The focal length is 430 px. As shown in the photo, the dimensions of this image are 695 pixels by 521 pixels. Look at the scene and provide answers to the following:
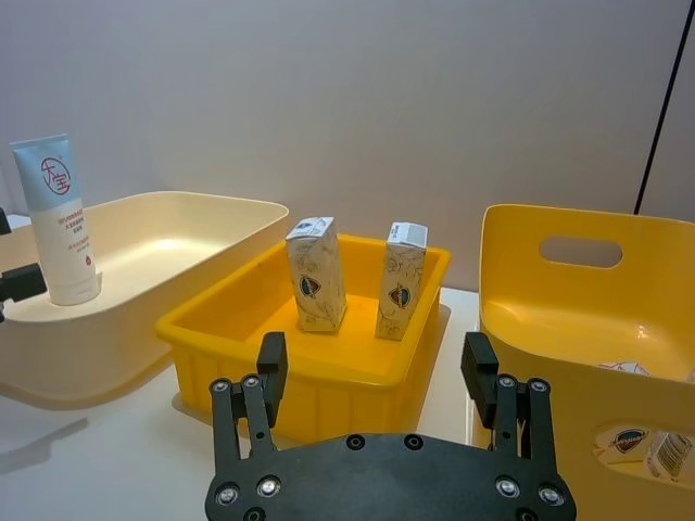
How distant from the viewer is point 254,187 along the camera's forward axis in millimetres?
591

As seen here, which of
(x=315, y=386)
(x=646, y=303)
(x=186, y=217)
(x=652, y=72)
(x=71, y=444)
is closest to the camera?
(x=315, y=386)

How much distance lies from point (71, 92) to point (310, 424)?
65.1cm

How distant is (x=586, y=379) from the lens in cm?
18.7

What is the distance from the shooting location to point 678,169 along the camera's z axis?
16.08 inches

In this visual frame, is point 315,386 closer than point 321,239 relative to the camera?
Yes

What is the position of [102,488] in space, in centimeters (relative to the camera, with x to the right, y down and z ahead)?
(-15.2, 14.1, 26.0)

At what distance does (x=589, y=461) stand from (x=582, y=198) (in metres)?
0.32

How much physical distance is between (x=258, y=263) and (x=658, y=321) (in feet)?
1.32

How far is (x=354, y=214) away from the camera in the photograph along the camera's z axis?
0.55 meters

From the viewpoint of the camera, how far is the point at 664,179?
1.362ft

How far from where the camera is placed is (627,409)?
18.7 centimetres

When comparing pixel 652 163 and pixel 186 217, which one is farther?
pixel 186 217

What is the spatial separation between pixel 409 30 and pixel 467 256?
0.855 ft

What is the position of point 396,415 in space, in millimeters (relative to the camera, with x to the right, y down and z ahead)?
(30, 97, 266)

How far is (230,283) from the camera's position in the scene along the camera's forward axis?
36.8 centimetres

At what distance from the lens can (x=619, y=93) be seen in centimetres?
40.4

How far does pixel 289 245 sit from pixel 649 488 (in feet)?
0.97

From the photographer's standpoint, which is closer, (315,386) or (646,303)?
(315,386)

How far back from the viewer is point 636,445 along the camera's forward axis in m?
0.29

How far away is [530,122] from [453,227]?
14.0 centimetres

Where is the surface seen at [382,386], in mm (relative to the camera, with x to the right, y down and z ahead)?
(19, 72, 242)

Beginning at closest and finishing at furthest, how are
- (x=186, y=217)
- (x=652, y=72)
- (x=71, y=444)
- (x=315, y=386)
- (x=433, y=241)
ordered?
(x=315, y=386)
(x=71, y=444)
(x=652, y=72)
(x=433, y=241)
(x=186, y=217)
